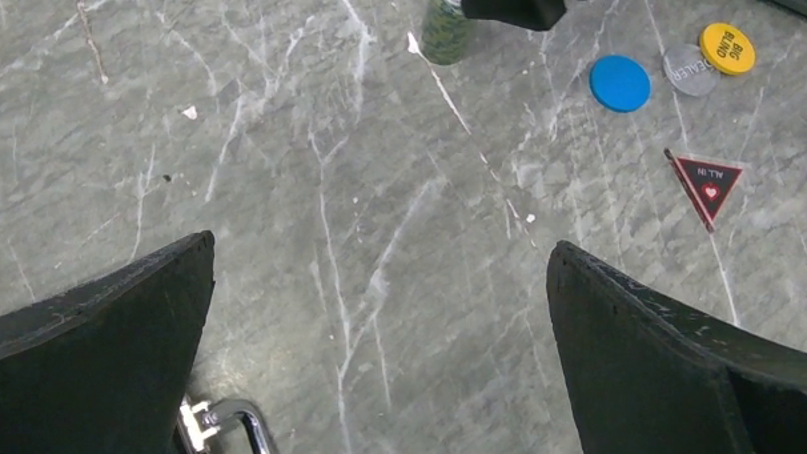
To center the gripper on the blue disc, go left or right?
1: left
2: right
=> 2
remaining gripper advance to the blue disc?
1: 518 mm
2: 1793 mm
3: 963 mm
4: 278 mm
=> 4
